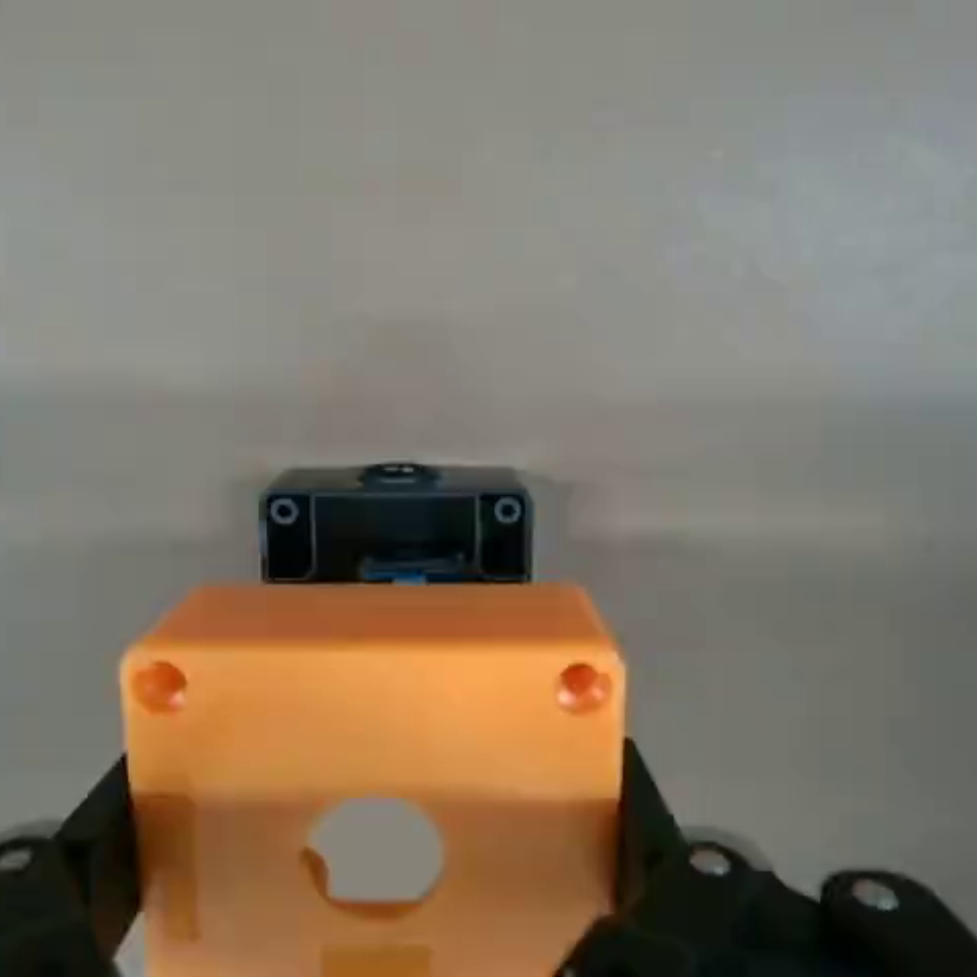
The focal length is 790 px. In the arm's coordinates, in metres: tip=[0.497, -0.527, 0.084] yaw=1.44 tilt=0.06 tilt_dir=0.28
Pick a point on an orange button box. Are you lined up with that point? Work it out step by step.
Orange button box: pixel (373, 733)
Spot straight below the gripper: (403, 614)
Gap right in the picture ≈ -0.001 m
Gap up in the picture ≈ 0.022 m (measured parallel to the ground, though from here the point appears below the landing spot)
Picture right, in the arm's axes = (cos(yaw), sin(yaw)) = (cos(1.44), sin(1.44)) = (0.130, 0.991)
Picture up, in the arm's axes = (-sin(yaw), cos(yaw)) = (-0.991, 0.130)
Move = gap right · picture right + gap up · picture up = -0.001 · (0.130, 0.991) + 0.022 · (-0.991, 0.130) = (-0.022, 0.002) m
New position = tip + move = (0.497, -0.527) + (-0.022, 0.002) = (0.475, -0.525) m
Length of the move = √((-0.022)² + 0.002²) = 0.022 m
Lined up (within 0.02 m)? 0.022 ≥ 0.02, so no
